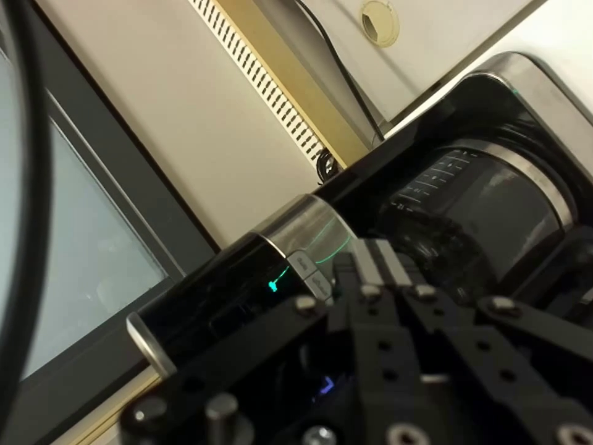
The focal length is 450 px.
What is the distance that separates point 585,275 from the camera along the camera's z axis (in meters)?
0.316

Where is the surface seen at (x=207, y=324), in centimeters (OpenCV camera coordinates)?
(-4.8, 5.5, 24.1)

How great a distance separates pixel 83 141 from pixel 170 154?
4.52 inches

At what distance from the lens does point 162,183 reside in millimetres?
629

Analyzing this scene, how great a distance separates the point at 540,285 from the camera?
319 mm

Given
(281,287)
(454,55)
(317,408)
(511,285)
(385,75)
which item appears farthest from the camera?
(385,75)

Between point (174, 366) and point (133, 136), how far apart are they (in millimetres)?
487

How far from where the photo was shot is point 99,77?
63.6 cm

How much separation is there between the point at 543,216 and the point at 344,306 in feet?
0.860

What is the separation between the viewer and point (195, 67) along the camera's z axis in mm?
696

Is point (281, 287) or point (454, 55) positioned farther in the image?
point (454, 55)

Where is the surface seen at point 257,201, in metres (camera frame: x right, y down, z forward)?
(-0.059, -0.032, 0.677)

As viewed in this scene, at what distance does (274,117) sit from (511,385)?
0.668m

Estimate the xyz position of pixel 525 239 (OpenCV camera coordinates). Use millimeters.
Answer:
(161, 12, 324)

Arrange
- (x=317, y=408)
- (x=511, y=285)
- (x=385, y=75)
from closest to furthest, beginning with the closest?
(x=317, y=408) → (x=511, y=285) → (x=385, y=75)

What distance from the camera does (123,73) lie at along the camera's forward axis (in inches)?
25.64

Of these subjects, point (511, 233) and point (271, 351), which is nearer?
point (271, 351)

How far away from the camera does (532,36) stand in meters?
0.369

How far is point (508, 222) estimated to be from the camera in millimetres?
326

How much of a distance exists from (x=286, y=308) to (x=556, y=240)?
281mm

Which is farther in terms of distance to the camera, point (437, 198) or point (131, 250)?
point (131, 250)

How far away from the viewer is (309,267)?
10.15 inches

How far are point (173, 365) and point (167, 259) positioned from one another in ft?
1.336
